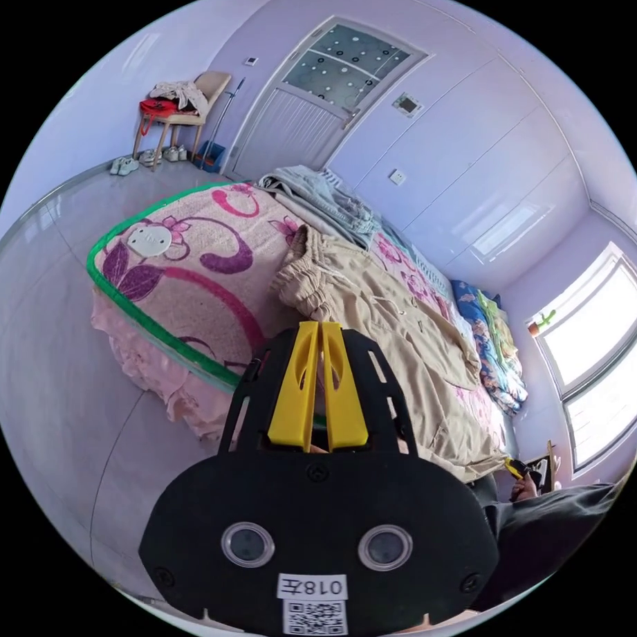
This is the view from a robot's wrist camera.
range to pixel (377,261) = 861 mm
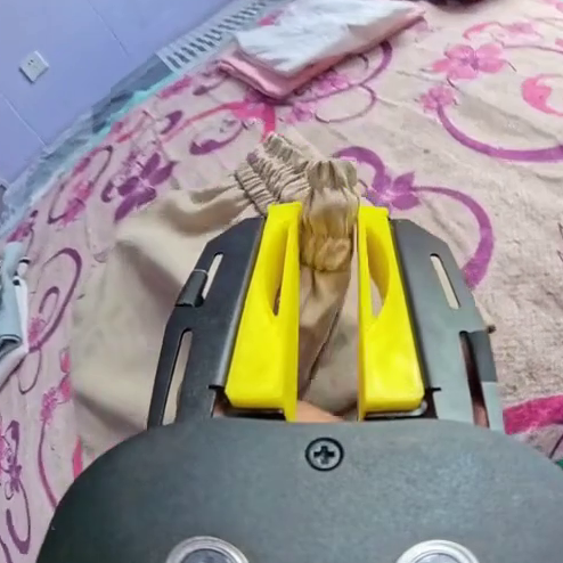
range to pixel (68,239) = 710 mm
